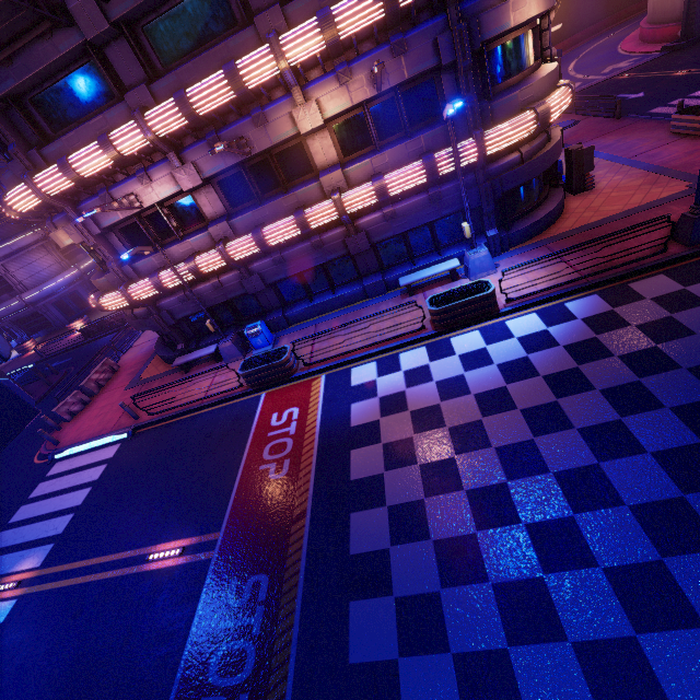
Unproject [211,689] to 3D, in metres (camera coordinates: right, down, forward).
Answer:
(-2.65, 6.51, 6.71)

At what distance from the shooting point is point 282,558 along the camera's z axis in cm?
820

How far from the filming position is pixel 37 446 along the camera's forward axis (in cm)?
1798

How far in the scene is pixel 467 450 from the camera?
335 inches

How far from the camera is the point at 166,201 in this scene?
14.2 meters

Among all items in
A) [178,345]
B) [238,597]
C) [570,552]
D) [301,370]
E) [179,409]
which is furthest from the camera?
[178,345]

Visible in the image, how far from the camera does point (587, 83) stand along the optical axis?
1293 inches

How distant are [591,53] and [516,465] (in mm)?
61527

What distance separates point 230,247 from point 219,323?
4.91 m

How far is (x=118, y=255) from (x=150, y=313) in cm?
284

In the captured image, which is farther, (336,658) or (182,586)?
(182,586)

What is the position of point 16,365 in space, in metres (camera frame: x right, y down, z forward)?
(-31.22, 1.49, 32.81)

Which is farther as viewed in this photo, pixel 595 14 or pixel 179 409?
pixel 595 14

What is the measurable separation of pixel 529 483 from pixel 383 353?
6579mm

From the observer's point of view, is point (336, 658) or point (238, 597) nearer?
point (336, 658)

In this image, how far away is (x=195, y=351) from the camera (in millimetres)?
17203

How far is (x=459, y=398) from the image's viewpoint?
9.83 metres

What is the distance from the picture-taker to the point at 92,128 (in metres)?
12.3

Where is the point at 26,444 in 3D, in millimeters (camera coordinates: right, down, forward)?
(-17286, 5060, 18719)

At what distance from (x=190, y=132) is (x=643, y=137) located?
863 inches

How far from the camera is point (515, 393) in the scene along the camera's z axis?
9250 millimetres

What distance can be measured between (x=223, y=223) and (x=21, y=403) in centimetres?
1089

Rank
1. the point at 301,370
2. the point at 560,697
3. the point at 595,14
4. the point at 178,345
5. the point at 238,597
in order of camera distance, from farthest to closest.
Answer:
the point at 595,14
the point at 178,345
the point at 301,370
the point at 238,597
the point at 560,697
